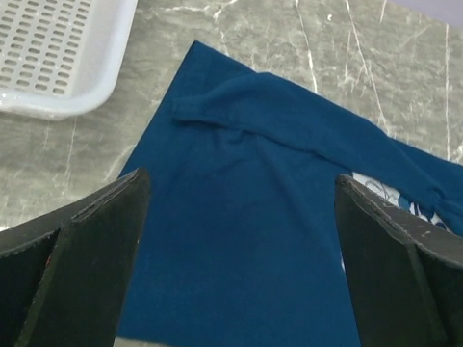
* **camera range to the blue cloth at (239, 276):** 37.5 centimeters
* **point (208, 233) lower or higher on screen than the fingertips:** lower
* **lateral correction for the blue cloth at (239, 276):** left: 1.1 centimeters
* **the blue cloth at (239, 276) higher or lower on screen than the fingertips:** lower
